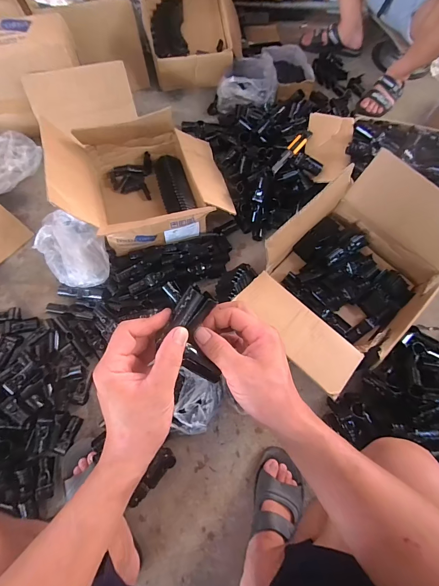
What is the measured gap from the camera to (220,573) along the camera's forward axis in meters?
0.672

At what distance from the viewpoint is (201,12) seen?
3.884 ft

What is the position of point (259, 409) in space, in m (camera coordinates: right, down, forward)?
(0.038, 0.111, 0.302)

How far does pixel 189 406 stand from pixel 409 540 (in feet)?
1.632

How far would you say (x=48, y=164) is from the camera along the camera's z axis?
726 mm

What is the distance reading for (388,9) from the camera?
1.229 meters

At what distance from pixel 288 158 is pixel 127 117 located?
56.7 centimetres

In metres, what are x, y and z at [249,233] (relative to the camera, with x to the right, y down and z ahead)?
(0.090, -0.180, 0.947)

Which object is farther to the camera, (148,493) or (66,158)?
(66,158)

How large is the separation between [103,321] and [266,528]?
0.588 m

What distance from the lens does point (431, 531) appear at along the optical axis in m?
0.291

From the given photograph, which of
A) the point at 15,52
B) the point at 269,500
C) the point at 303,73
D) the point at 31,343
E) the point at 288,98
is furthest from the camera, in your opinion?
the point at 303,73

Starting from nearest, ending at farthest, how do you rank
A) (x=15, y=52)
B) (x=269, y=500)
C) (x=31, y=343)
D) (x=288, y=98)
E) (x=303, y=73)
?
(x=269, y=500)
(x=31, y=343)
(x=15, y=52)
(x=288, y=98)
(x=303, y=73)

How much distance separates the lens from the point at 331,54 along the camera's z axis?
1.343 metres

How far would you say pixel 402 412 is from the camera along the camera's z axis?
0.702 metres

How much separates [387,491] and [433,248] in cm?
67.0

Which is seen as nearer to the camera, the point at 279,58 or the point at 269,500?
the point at 269,500

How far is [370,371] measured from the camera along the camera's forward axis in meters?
0.766

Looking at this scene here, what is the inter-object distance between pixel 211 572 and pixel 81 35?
1.574 meters

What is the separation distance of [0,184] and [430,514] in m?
1.222

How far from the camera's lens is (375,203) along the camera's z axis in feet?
2.721

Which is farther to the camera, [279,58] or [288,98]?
[279,58]

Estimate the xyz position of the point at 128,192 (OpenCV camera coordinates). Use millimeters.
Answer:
(-287, -318, 999)
